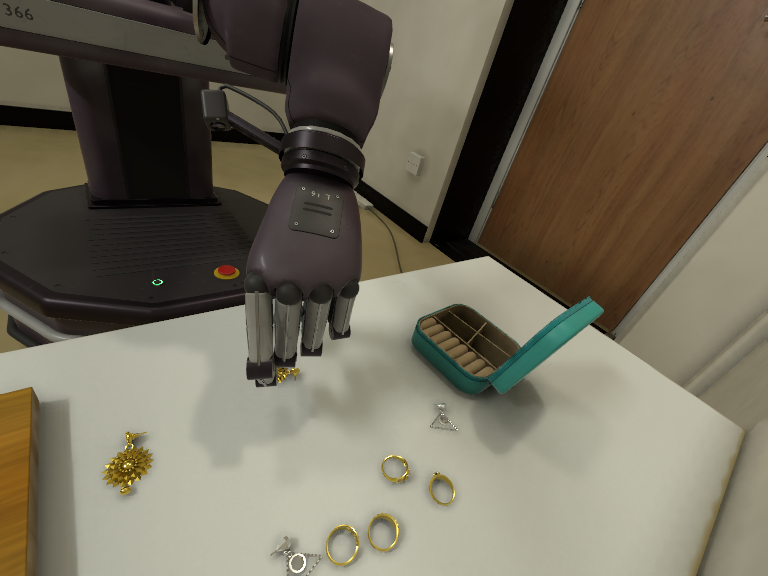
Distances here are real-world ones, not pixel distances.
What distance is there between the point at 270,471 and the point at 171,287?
1.664 ft

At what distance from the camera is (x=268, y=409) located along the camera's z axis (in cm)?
28.8

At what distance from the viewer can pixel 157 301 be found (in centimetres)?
59.3

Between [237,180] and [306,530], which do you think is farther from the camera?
[237,180]

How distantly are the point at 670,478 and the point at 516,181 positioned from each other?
148.2 centimetres

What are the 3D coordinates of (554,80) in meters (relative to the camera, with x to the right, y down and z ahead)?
(0.696, -0.847, 1.399)

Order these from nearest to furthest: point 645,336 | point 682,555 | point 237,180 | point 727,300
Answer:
1. point 682,555
2. point 727,300
3. point 645,336
4. point 237,180

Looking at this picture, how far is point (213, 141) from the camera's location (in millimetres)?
2166

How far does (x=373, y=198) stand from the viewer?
74.59 inches

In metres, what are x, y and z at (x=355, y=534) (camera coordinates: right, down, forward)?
(-0.019, 0.161, 0.223)

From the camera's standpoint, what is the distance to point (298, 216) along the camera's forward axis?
23.2 centimetres

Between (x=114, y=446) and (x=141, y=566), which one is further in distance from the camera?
(x=114, y=446)

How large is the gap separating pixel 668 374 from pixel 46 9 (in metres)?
1.466

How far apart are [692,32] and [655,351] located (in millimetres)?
999

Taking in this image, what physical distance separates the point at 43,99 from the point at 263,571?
2392 mm

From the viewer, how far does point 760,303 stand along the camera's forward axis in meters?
0.820

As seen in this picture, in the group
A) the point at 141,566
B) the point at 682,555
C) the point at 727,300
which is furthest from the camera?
the point at 727,300

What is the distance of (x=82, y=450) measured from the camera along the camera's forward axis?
23.1 centimetres

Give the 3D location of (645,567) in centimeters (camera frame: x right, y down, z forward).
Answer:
(19.6, 21.0, 25.7)

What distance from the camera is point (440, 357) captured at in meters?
0.365

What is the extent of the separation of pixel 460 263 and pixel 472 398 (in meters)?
0.300

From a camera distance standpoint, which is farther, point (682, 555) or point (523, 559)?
point (682, 555)

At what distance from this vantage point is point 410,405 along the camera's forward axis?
0.327 metres
